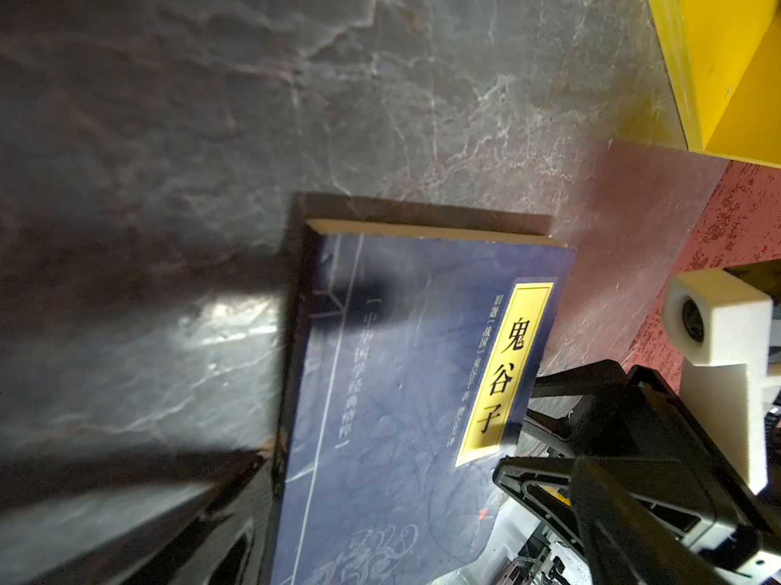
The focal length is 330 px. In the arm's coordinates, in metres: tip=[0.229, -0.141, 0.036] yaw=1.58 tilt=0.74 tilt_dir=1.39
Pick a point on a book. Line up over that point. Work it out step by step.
Book: pixel (429, 307)
Spot straight below the gripper: (373, 428)
Gap right in the picture ≈ 0.024 m
Gap up in the picture ≈ 0.034 m
Picture right, in the arm's axes = (cos(yaw), sin(yaw)) = (cos(1.58), sin(1.58)) = (-0.009, 1.000)
Picture up, in the arm's axes = (-sin(yaw), cos(yaw)) = (-1.000, -0.009)
Move = gap right * picture right + gap up * picture up = 0.024 * (-0.009, 1.000) + 0.034 * (-1.000, -0.009) = (-0.034, 0.024) m
New position = tip + move = (0.229, -0.141) + (-0.034, 0.024) = (0.195, -0.117) m
Distance to move = sqrt((-0.034)^2 + 0.024^2) = 0.042 m
Lined up to begin with (within 0.02 m)? 0.042 >= 0.02, so no
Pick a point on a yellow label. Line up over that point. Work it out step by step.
Yellow label: pixel (507, 358)
Spot straight below the gripper: (373, 428)
Gap right in the picture ≈ 0.067 m
Gap up in the picture ≈ -0.010 m (measured in the arm's xy plane; from this camera angle, the point appears above the landing spot)
Picture right, in the arm's axes = (cos(yaw), sin(yaw)) = (cos(1.58), sin(1.58)) = (-0.009, 1.000)
Picture up, in the arm's axes = (-sin(yaw), cos(yaw)) = (-1.000, -0.009)
Move = gap right * picture right + gap up * picture up = 0.067 * (-0.009, 1.000) + (-0.010) * (-1.000, -0.009) = (0.009, 0.067) m
New position = tip + move = (0.229, -0.141) + (0.009, 0.067) = (0.238, -0.074) m
Distance to move = sqrt(0.009^2 + 0.067^2) = 0.068 m
Lined up to begin with (within 0.02 m)? 0.068 >= 0.02, so no
